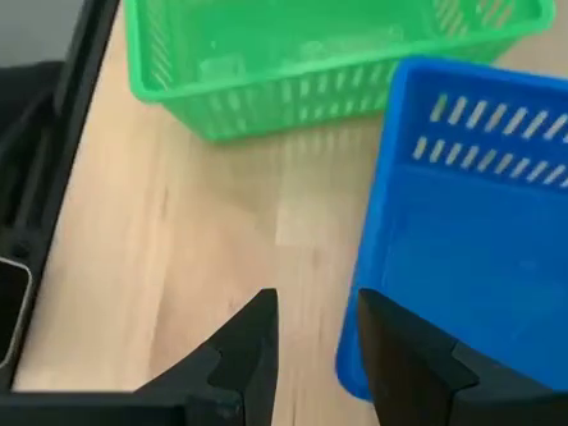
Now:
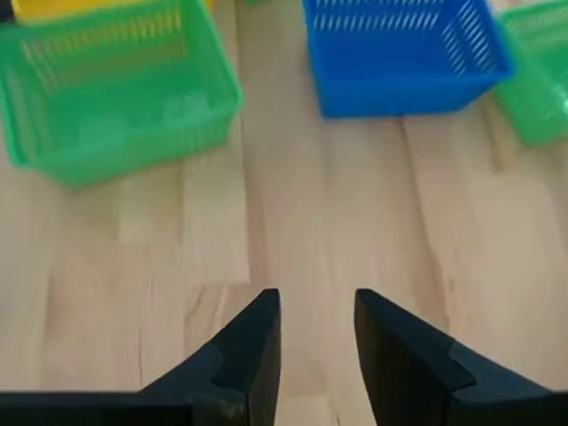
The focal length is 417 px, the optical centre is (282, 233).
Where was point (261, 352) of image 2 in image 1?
on the gripper
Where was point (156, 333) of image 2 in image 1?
[323, 407]
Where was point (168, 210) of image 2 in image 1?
[356, 199]
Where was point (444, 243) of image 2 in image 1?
out of view
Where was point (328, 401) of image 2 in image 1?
out of view
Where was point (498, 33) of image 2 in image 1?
out of view
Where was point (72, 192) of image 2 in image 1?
[211, 151]
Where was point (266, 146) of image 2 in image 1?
hidden
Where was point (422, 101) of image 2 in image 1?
out of view
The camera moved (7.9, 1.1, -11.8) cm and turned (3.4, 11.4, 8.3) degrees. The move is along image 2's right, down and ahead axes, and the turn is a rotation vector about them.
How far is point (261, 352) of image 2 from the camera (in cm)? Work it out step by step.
In image 1: it moves with the camera, so can't triangulate
Depth ≈ 7.0 cm
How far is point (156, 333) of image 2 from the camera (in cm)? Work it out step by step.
In image 1: (323, 407)
Lens distortion: small
Corrected for the turn = (323, 407) rotated by (-3.4, -11.4, -8.3) degrees = (267, 434)
Disparity in x = 267 - 156 = 111 px
Pixels from centre = 267 - 282 = -15 px
Depth = (focal length * move right - pixels from centre * move ahead) / disparity = (417 * 7.9 - (-15) * (-11.8)) / 111 = (3294.3 - 177) / 111 = 3117.3 / 111 = 28.1 cm
